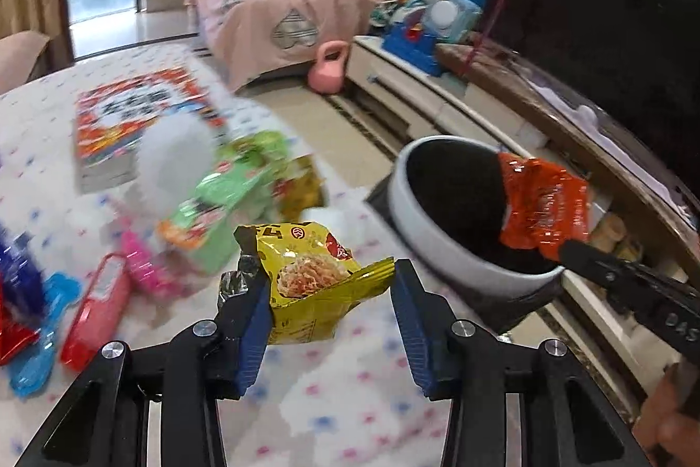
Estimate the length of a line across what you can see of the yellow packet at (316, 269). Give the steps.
Physical size ≈ 4.8 cm
Edge pixels: (313, 222), (321, 339)
Apparent size = sqrt((321 - 313)^2 + (339 - 222)^2) = 117 px
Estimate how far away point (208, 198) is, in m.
0.224
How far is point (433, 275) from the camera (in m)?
0.239
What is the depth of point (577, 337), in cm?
68.7
